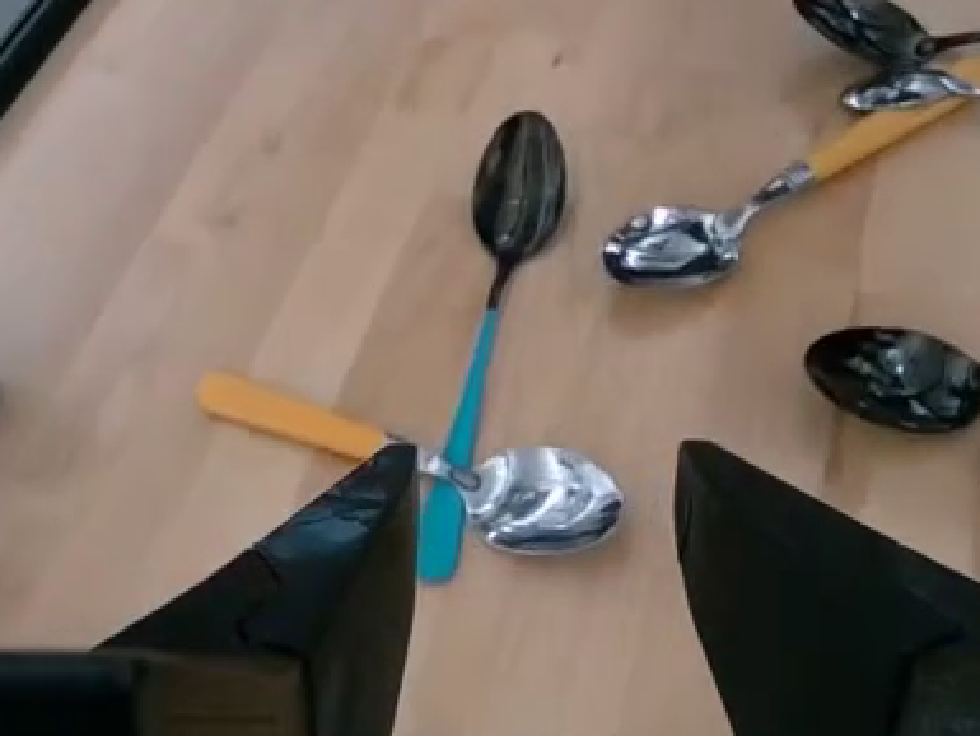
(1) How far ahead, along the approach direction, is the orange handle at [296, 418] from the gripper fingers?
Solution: 8.1 in
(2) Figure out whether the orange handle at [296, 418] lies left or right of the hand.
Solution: Left
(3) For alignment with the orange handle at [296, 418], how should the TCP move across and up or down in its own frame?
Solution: 3.0 in left / 3.4 in down
